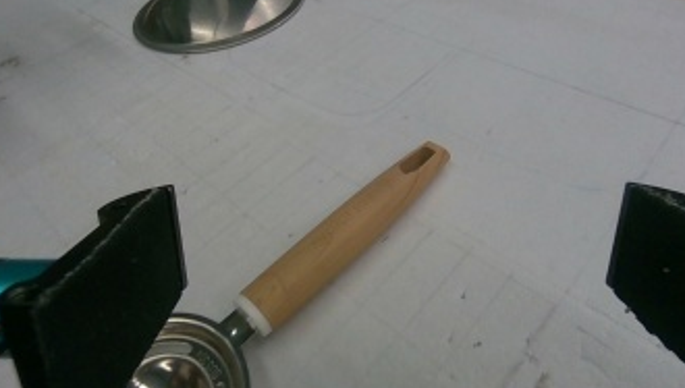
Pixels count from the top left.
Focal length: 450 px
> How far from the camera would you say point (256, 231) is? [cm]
21 cm
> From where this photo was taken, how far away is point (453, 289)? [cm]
18 cm
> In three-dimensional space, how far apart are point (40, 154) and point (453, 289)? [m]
0.25 m
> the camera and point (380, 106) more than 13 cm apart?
yes
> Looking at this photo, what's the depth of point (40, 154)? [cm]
27 cm
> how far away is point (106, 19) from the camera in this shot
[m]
0.39 m
